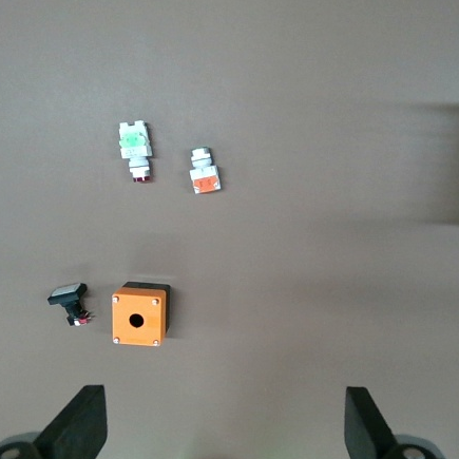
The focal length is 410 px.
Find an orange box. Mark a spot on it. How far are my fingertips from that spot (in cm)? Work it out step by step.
Where the fingertips would meet: at (225, 410), depth ≈ 16.4 cm
Orange box: at (140, 304), depth ≈ 58.9 cm
Ahead = object depth - fingertip depth = 58.9 - 16.4 = 42.5 cm
Right of the fingertips ≈ -14.9 cm
Down from the fingertips ≈ 0.8 cm
Straight-line distance = √(ahead² + right² + down²) = √(42.5² + (-14.9)² + 0.8²) = 45.0 cm
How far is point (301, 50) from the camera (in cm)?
56.5
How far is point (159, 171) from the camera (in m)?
0.604
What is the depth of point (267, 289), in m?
0.643
